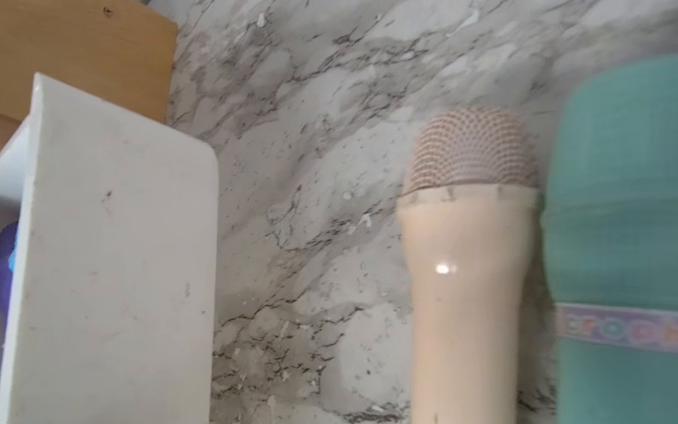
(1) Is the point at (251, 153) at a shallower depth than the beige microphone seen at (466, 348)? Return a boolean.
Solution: False
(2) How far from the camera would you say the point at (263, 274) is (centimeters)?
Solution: About 26.9 cm from the camera.
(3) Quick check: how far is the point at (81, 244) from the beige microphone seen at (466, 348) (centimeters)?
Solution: About 13.7 cm, straight-line.
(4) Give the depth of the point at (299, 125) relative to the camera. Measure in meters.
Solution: Approximately 0.279 m.
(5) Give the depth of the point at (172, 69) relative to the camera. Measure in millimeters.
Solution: About 432 mm.
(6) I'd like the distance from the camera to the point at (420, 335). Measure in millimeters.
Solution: Roughly 153 mm.
